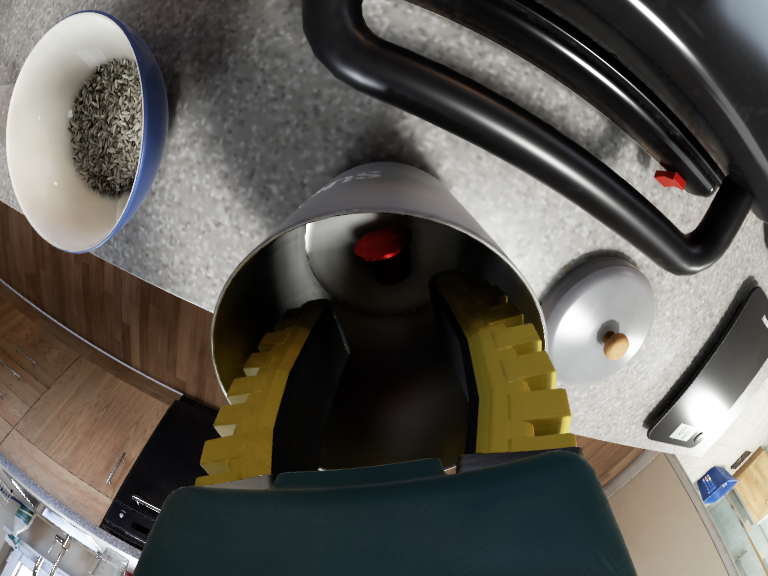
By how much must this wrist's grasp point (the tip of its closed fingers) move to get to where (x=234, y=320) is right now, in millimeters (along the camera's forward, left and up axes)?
(-27, 54, 2)

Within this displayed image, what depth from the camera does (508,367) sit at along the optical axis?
7.6cm

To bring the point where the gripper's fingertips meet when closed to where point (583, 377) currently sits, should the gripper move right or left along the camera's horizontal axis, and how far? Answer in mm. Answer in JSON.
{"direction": "right", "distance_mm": 161}

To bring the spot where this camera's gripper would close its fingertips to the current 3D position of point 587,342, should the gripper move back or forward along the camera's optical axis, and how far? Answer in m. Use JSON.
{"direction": "forward", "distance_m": 0.084}

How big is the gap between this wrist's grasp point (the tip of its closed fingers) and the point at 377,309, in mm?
100

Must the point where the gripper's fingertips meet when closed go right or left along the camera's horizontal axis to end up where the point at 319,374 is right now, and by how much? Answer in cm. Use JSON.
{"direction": "left", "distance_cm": 2.4}

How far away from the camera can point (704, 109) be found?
8.0cm

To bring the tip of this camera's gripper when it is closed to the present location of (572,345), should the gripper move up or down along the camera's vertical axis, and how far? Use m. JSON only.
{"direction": "down", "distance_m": 0.029}

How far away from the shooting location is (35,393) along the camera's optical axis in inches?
37.61

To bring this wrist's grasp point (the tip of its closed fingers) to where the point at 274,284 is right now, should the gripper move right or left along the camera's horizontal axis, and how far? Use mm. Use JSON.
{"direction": "left", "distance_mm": 54}

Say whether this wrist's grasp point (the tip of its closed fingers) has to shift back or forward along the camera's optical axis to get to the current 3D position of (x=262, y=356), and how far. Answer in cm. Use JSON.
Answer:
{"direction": "back", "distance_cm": 3.2}

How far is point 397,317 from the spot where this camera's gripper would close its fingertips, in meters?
0.10

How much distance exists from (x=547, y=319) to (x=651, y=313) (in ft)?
0.32

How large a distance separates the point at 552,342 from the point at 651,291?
0.09m

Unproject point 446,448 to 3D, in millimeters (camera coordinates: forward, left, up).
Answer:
(128, -25, -65)

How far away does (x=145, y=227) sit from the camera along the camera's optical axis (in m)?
0.22

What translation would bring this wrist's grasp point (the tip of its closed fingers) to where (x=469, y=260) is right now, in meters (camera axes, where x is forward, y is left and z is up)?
(0.065, -0.051, 0.031)

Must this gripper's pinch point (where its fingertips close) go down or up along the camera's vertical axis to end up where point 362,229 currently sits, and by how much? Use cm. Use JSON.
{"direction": "up", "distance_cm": 5.1}

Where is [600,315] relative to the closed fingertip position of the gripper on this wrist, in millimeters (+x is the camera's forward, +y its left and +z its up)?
(75, -155, -6)

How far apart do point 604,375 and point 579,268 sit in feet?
0.33
